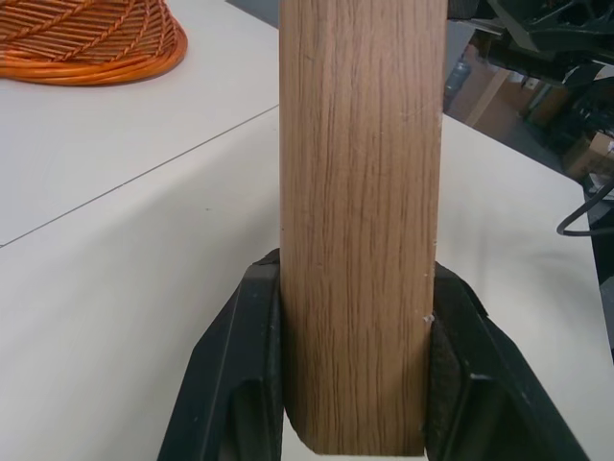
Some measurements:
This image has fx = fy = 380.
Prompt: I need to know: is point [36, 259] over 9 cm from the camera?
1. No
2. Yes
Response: 2

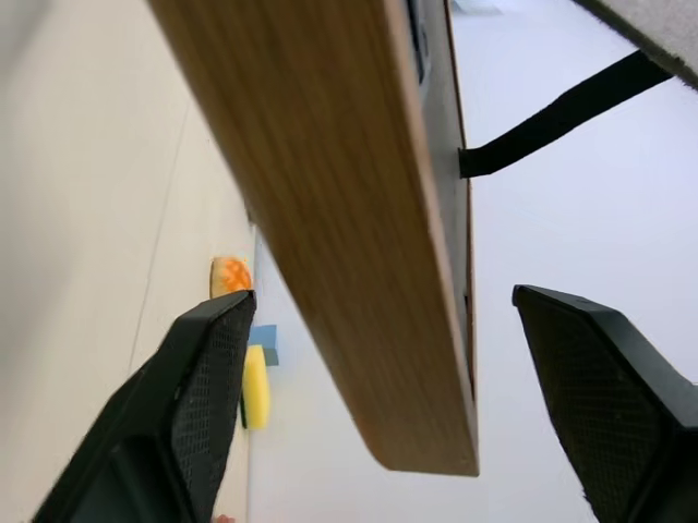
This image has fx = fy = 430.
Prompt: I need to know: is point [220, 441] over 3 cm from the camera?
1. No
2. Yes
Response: 2

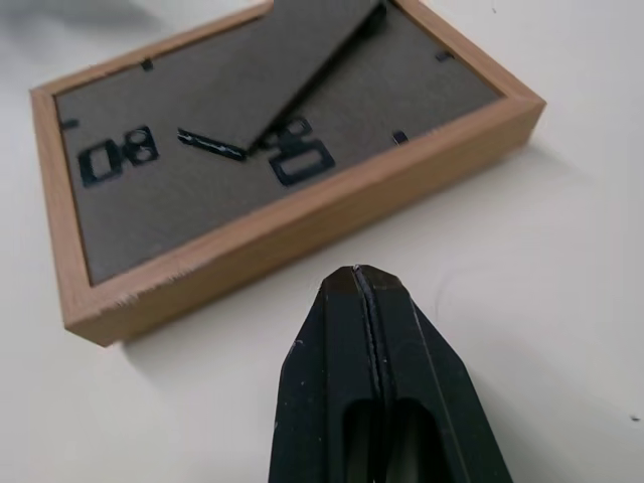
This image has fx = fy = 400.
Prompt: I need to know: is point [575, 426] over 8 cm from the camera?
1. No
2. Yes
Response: 2

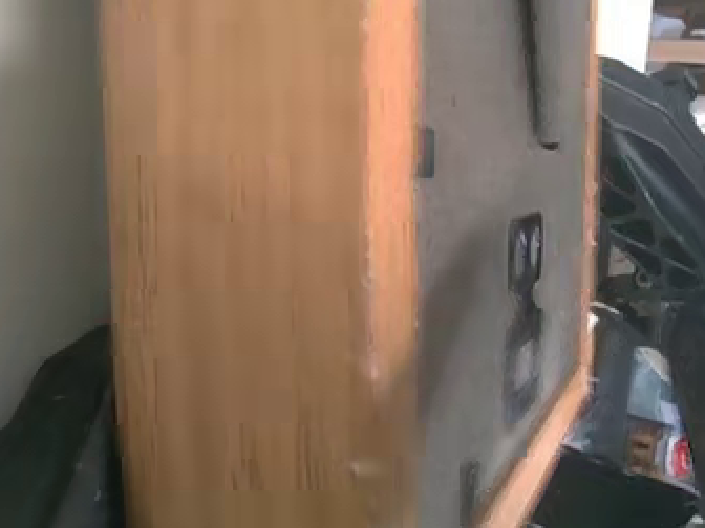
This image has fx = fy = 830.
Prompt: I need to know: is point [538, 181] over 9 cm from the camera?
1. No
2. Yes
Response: 2

